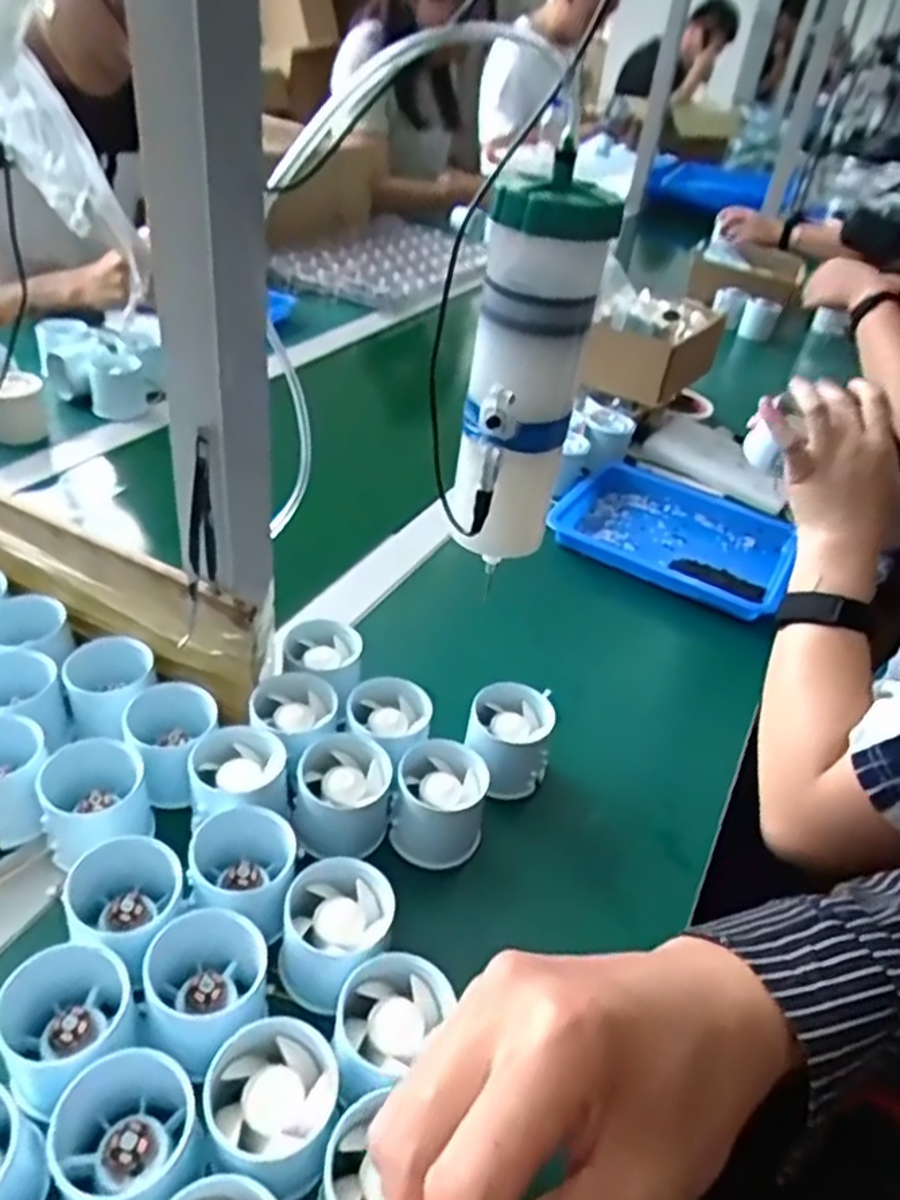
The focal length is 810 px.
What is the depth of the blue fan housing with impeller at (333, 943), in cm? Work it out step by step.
Edges: (331, 858), (331, 1016)
Physical size ≈ 7.7 cm
Size in pixels = 1016 - 858 = 158 px
Depth = focal length · physical size / size in pixels = 810 · 7.7 / 158 = 39.5 cm
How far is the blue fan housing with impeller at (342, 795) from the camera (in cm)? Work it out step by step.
Edges: (342, 732), (342, 857)
Physical size ≈ 7.1 cm
Size in pixels = 857 - 732 = 125 px
Depth = focal length · physical size / size in pixels = 810 · 7.1 / 125 = 46.0 cm
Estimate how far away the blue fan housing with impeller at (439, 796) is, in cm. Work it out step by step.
Edges: (439, 738), (439, 871)
Physical size ≈ 7.6 cm
Size in pixels = 871 - 738 = 133 px
Depth = focal length · physical size / size in pixels = 810 · 7.6 / 133 = 46.3 cm
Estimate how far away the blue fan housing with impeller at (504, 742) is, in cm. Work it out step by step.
Edges: (509, 682), (509, 801)
Physical size ≈ 7.5 cm
Size in pixels = 801 - 682 = 119 px
Depth = focal length · physical size / size in pixels = 810 · 7.5 / 119 = 51.1 cm
